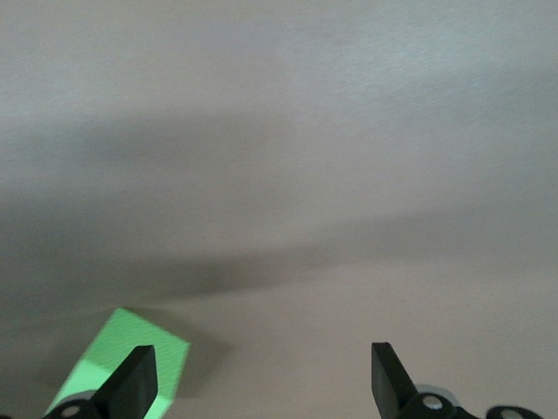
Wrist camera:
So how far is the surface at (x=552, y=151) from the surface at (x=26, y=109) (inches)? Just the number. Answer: 14.2
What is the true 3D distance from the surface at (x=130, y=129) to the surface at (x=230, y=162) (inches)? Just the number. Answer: 2.7
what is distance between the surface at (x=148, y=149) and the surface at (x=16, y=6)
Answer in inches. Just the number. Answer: 4.3
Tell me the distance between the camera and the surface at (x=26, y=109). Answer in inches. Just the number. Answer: 9.5
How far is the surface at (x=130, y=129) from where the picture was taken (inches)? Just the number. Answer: 9.7
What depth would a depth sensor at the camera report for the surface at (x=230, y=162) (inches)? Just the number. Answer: 10.0
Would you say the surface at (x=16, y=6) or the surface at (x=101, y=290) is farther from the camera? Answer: surface at (x=101, y=290)
